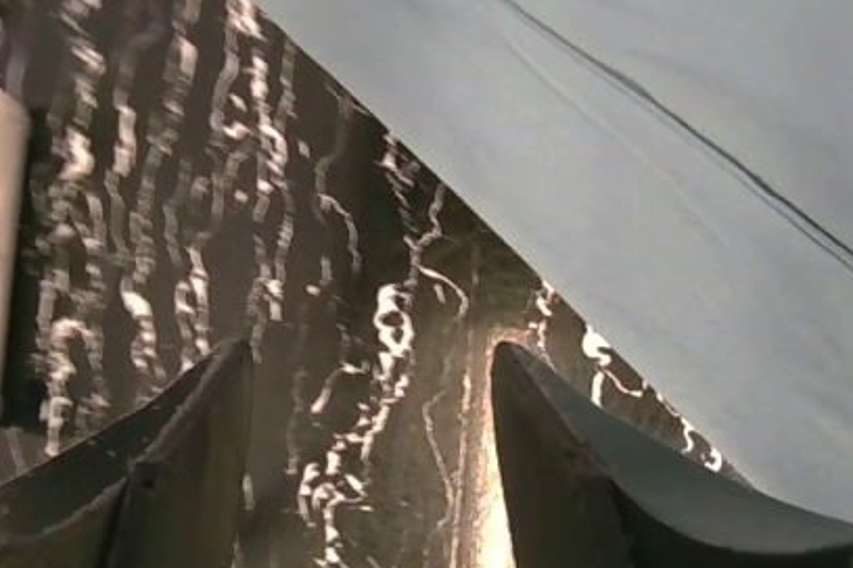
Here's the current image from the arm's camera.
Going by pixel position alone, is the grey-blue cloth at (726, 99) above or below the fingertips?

Above

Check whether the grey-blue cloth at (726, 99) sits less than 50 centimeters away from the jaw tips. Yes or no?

Yes

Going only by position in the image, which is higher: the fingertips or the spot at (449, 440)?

The fingertips

